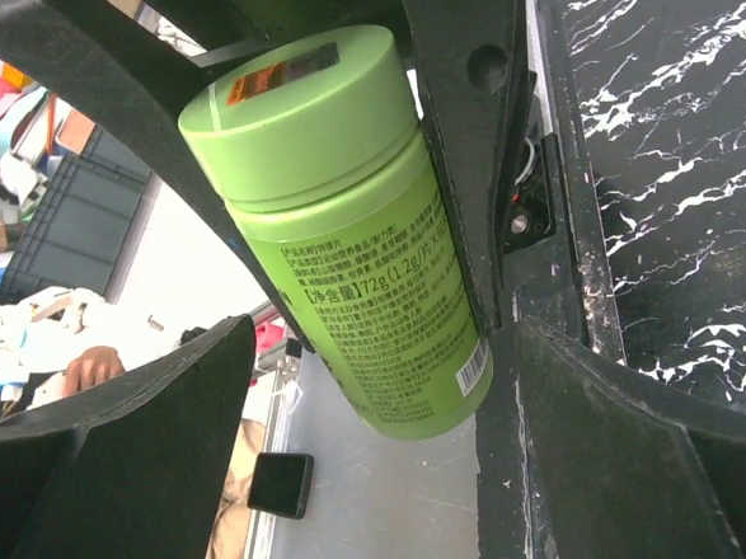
range to the bottle near (364,267) from gripper tips: 4 cm
